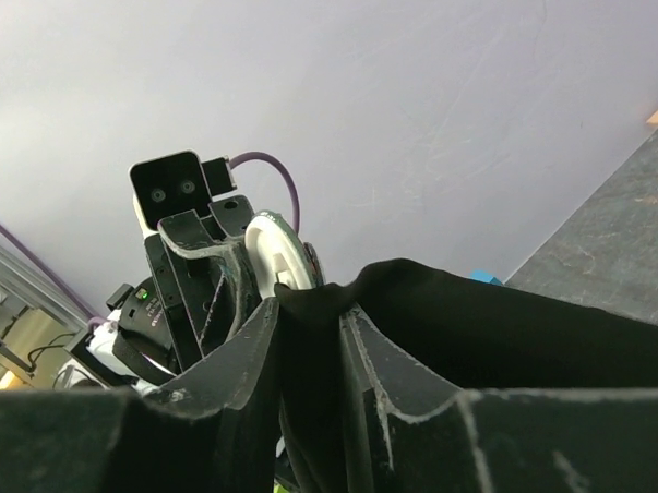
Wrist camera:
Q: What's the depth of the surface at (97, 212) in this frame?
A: 71.9 cm.
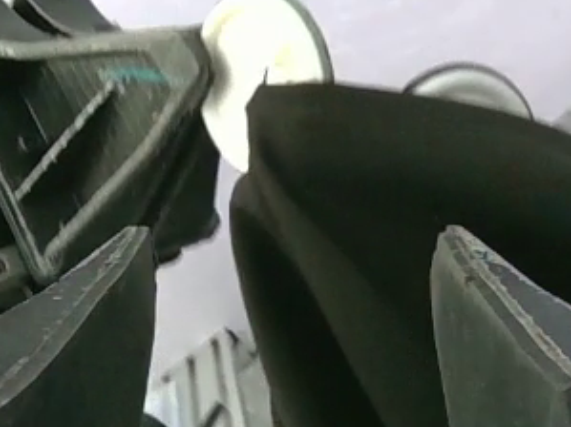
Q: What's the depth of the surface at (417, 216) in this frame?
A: 14.9 cm.
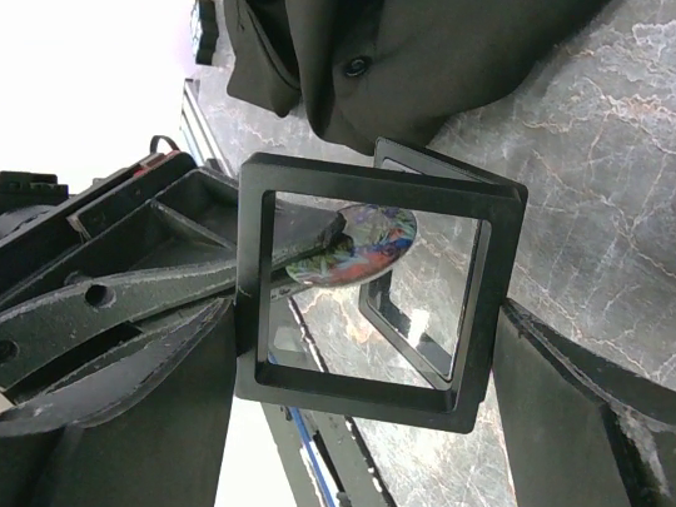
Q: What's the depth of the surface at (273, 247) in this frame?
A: 15.3 cm.
